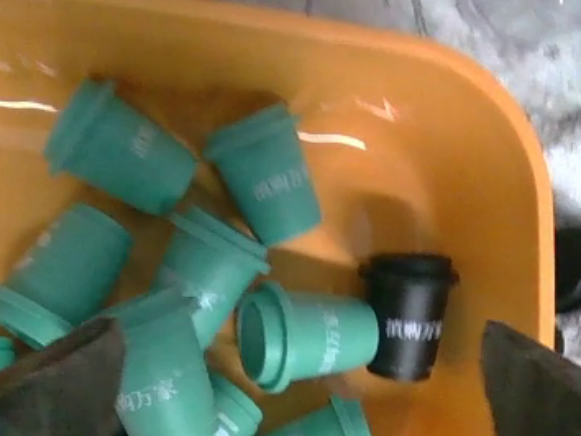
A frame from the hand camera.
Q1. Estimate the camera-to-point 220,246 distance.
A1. That's 0.199 meters.

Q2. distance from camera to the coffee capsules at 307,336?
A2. Depth: 0.204 meters.

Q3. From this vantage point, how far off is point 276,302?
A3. Estimated at 0.205 meters.

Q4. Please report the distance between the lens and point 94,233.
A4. 0.198 meters, roughly.

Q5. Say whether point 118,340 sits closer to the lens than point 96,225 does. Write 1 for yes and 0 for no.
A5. 1

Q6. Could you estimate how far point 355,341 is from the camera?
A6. 0.212 meters.

